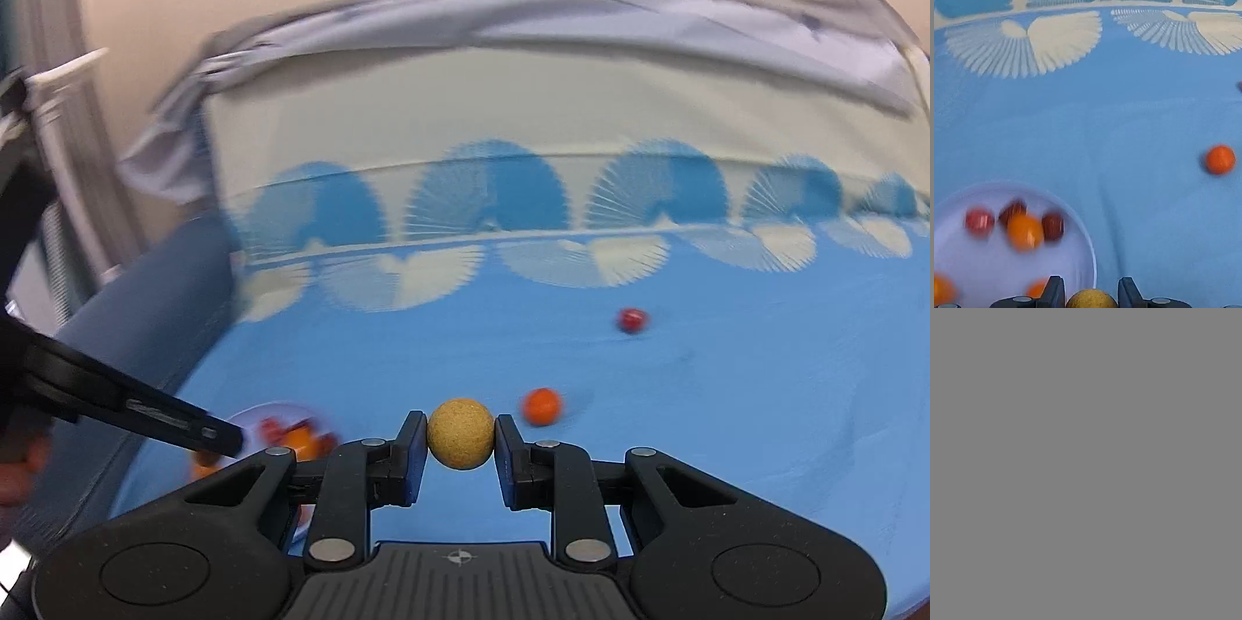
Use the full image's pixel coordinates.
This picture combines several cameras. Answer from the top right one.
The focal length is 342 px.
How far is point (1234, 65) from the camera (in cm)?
51.2
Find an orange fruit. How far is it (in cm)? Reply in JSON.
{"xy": [1220, 159], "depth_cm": 38.9}
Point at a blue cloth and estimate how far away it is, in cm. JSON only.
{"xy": [1057, 134], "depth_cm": 43.6}
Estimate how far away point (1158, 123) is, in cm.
44.5
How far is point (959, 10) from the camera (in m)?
0.495
